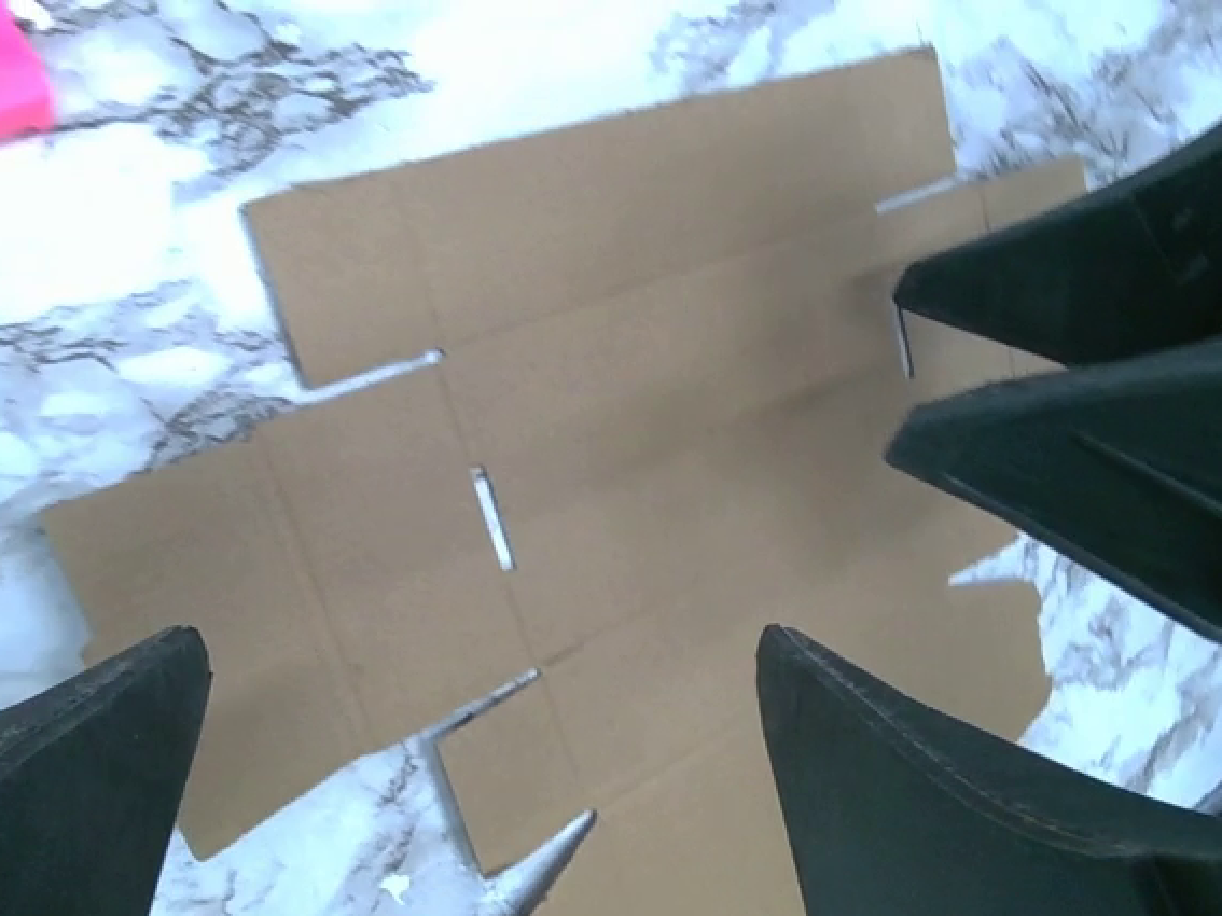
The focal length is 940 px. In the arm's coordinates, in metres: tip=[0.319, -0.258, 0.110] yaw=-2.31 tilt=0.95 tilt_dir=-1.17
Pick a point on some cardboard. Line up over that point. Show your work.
Cardboard: pixel (617, 496)
Spot straight below the gripper: (299, 593)
Error right in the picture ≈ 0.095 m
Error up in the picture ≈ 0.024 m
Picture right, in the arm's axes = (cos(yaw), sin(yaw)) = (cos(-2.31), sin(-2.31)) = (-0.674, -0.739)
Picture up, in the arm's axes = (-sin(yaw), cos(yaw)) = (0.739, -0.674)
Move = error right * picture right + error up * picture up = 0.095 * (-0.674, -0.739) + 0.024 * (0.739, -0.674) = (-0.046, -0.086) m
Goal = tip + move = (0.319, -0.258) + (-0.046, -0.086) = (0.273, -0.344) m
Length of the move = sqrt((-0.046)^2 + (-0.086)^2) = 0.098 m
Lined up before the move (within 0.02 m)? 0.098 >= 0.02, so no
